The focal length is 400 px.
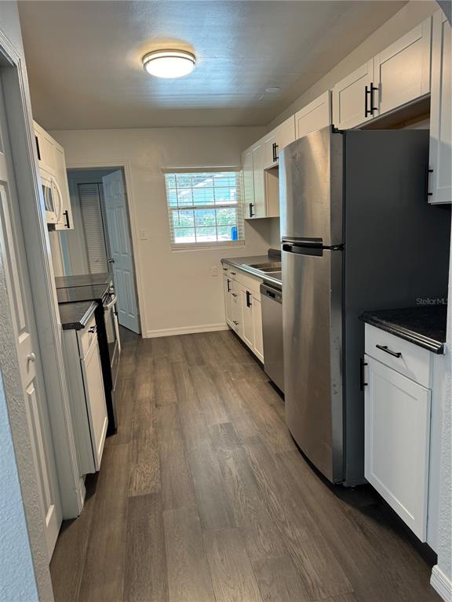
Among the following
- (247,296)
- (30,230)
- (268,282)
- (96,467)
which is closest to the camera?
(30,230)

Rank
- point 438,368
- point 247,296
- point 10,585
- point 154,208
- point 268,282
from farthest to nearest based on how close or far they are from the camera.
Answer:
point 154,208 > point 247,296 > point 268,282 > point 438,368 > point 10,585

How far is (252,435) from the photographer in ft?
8.34

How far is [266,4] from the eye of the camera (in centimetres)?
205

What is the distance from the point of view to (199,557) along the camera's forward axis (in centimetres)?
163

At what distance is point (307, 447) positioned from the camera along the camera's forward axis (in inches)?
86.1

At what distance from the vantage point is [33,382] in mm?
1597

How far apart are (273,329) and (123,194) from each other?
2765 mm

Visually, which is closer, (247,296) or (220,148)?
(247,296)

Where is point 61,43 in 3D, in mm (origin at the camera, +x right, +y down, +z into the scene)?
(-973, -1526, 2338)

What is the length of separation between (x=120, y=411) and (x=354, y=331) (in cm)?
192

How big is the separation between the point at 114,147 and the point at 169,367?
2579mm

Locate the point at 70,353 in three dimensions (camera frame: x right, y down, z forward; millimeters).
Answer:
(-751, 255, 1904)

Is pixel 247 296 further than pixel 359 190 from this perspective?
Yes

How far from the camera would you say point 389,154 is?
1745 mm

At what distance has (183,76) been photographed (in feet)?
9.54

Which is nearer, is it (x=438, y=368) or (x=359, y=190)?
(x=438, y=368)

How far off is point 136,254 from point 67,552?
348 cm

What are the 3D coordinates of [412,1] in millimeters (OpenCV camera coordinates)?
(991, -1591, 2100)

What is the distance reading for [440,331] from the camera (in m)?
1.45

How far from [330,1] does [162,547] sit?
2.77 m

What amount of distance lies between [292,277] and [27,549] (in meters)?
1.73

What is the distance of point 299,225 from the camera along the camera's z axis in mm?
2057
